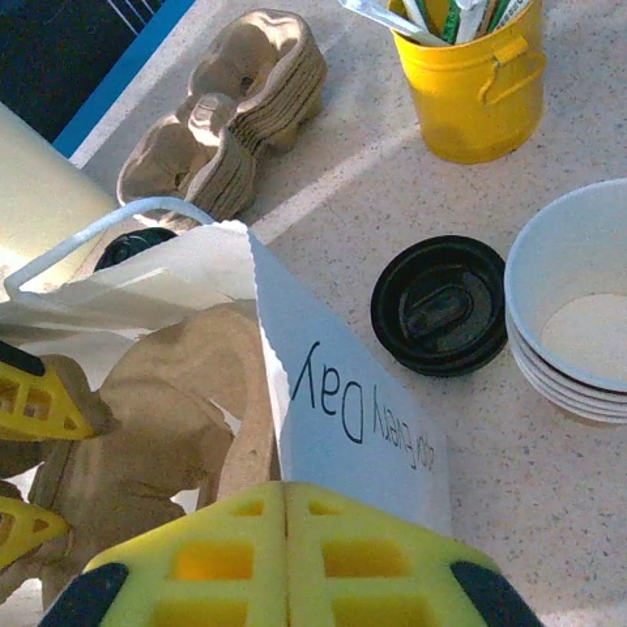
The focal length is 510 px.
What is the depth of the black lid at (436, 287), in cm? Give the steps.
Actual size ≈ 9.1 cm
Endpoints: (435, 238), (440, 375)
Apparent size = √((440 − 435)² + (375 − 238)²) = 137 px
Depth = focal length × actual size ÷ apparent size = 510 × 9.1 ÷ 137 = 33.9 cm
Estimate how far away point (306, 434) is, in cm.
11.9
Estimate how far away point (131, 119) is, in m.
0.622
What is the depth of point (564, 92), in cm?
38.4
